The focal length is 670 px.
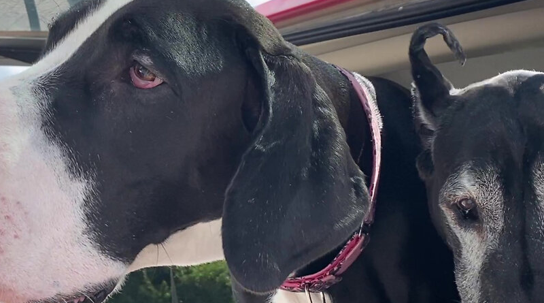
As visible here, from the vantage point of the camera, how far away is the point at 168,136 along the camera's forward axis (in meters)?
1.87

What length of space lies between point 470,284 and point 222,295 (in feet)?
9.59

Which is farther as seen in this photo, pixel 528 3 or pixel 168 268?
pixel 168 268

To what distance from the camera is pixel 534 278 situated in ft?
5.20

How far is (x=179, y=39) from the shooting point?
1922 millimetres

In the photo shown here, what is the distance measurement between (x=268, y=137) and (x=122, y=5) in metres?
0.63

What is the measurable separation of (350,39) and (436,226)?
0.98m

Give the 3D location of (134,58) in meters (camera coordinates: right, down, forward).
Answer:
(-0.38, -0.26, 1.85)

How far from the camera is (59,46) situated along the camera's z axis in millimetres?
2037

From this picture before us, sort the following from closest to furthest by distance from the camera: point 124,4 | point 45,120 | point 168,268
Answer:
point 45,120
point 124,4
point 168,268

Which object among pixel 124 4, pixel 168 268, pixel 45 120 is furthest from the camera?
pixel 168 268

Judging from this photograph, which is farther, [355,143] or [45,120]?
[355,143]

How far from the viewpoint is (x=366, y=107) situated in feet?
7.43

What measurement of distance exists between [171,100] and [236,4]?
0.50 metres

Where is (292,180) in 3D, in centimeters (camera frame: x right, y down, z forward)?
(6, 8, 185)

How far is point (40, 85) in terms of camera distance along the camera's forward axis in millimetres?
1771

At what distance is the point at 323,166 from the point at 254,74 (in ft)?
1.28

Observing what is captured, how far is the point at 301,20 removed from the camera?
2697mm

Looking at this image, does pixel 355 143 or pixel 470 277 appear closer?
pixel 470 277

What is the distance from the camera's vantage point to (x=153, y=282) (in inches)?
142

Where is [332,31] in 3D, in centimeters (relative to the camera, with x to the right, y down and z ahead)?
(22, -44, 252)

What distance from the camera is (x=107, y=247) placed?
178 cm

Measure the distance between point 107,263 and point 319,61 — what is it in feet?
3.47
